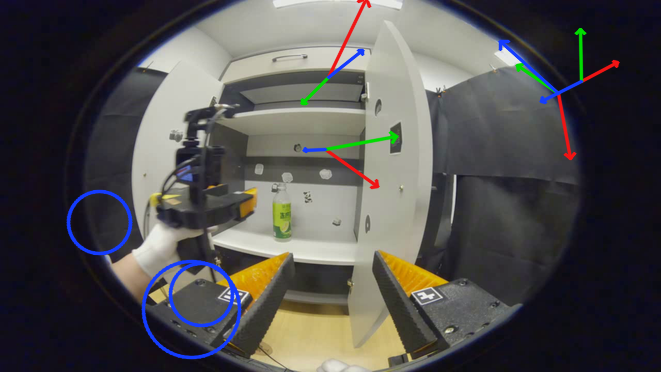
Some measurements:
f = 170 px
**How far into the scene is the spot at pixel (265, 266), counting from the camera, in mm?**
113 millimetres

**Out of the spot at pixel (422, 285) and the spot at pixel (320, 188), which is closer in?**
the spot at pixel (422, 285)

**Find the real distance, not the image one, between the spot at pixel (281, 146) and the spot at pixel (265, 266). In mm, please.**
594 millimetres

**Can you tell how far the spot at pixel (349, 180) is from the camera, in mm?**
622 millimetres

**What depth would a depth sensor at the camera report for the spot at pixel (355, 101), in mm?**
615 millimetres

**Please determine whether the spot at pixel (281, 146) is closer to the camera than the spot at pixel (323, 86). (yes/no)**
no

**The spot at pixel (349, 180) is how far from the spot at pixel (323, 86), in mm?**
420 millimetres

